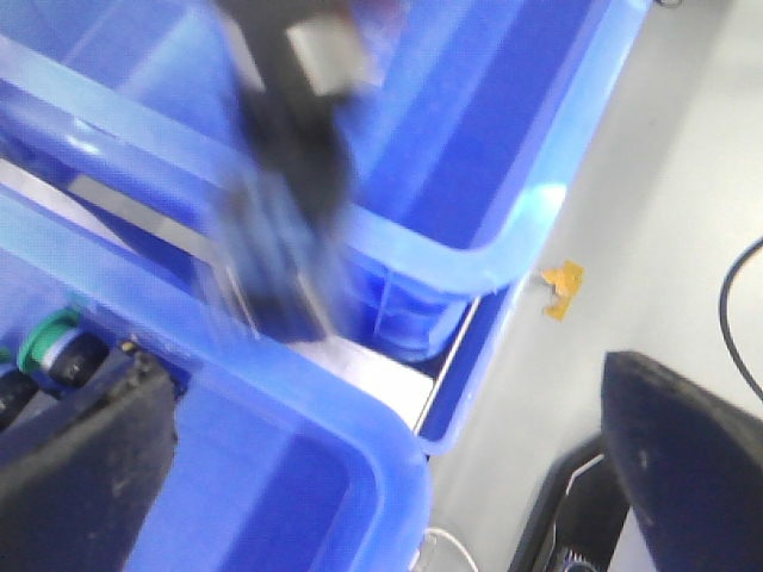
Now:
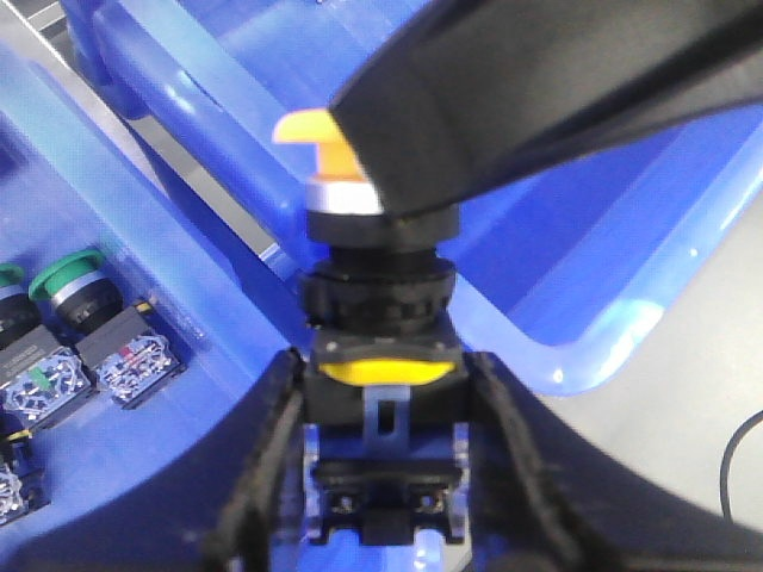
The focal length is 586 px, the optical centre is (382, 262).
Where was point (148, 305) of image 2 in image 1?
[131, 343]
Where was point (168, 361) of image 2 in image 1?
hidden
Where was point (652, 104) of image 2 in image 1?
moved
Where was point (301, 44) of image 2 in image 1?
[201, 65]
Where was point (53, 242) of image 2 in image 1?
[30, 316]
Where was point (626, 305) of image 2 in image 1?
[530, 193]
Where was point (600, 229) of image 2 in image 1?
[527, 145]
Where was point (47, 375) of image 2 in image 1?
hidden
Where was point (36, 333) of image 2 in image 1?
[36, 399]
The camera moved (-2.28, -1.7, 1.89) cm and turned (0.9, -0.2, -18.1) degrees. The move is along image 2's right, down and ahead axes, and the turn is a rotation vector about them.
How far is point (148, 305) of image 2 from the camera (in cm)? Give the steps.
Match in image 1: (131, 343)
Lens distortion: small
Without the rotation = (131, 343) rotated by (-0.9, 0.2, 18.1) degrees = (119, 270)
Parallax in y = 270 - 305 = -35 px
Pixels from centre = 270 - 262 = 8 px
Depth = (focal length * move down - pixels from centre * move ahead) / parallax = (586 * (-1.7) - 8 * 1.89) / (-35) = (-996.2 - 15.12) / (-35) = -1011.32 / (-35) = 28.9 cm
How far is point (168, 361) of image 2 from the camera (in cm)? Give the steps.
Match in image 1: hidden, so can't triangulate
Depth ≈ 29.1 cm
